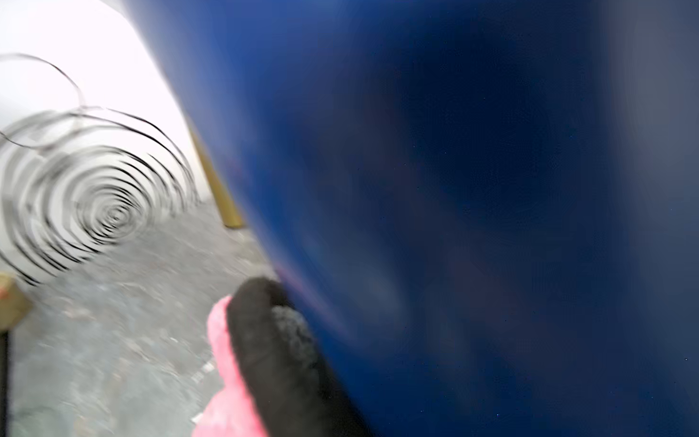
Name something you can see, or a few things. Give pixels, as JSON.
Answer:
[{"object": "dark strip", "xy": [270, 353]}]

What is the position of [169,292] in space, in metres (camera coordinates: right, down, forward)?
(-0.226, 0.086, 0.368)

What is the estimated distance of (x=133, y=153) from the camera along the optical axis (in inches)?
20.53

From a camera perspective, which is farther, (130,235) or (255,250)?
(130,235)

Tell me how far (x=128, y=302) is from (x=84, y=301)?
0.072m

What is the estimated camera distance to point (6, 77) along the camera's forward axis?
1.269 feet

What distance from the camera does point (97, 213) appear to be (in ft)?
1.632

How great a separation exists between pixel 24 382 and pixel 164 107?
43.4 centimetres

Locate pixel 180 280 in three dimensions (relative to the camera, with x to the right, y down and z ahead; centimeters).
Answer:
(-22.0, 7.6, 38.4)

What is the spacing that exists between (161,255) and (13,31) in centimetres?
33.4

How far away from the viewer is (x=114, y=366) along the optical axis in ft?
0.937

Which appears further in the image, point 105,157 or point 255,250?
point 105,157

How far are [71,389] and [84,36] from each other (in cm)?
45.8

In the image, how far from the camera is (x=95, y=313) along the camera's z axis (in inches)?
13.76

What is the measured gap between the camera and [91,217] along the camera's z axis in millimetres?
491

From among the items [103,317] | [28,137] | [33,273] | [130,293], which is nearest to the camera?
[103,317]

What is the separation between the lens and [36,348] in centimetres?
31.3

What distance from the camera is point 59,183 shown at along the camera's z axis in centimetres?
45.1
